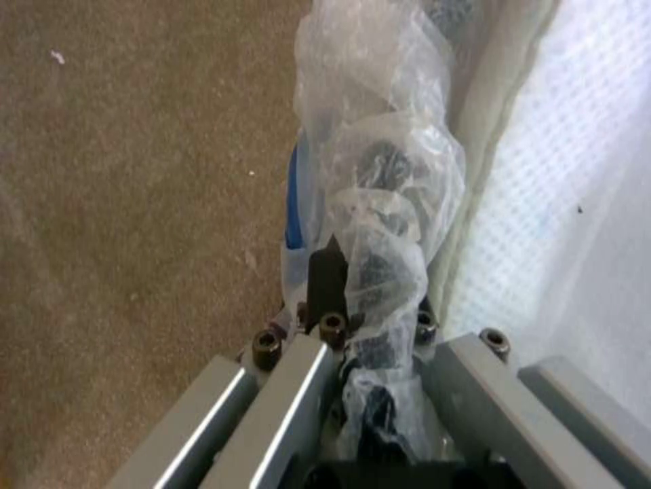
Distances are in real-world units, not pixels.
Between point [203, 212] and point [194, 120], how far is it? 3.3 inches or so.
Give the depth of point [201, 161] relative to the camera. Somewhere near 14.6 inches.
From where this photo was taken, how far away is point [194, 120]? It's about 14.8 inches away.
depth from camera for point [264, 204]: Somewhere near 14.6 inches.
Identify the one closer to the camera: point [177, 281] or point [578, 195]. Point [578, 195] is nearer the lens.
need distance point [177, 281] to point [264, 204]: Straight line: 4.3 inches.
